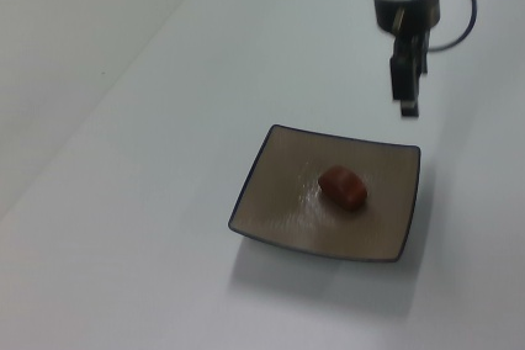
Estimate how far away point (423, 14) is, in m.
0.857
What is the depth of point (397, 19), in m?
0.863
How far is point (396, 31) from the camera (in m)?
0.875
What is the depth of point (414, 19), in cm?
85.9
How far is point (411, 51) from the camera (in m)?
0.881
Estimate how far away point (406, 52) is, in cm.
87.9
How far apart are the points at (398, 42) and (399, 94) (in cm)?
6.2
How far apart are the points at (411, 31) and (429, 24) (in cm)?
2.3
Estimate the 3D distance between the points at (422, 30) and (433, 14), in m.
0.022
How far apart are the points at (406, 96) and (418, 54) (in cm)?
5.5
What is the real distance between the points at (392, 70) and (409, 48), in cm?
3.6
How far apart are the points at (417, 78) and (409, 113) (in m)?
0.050
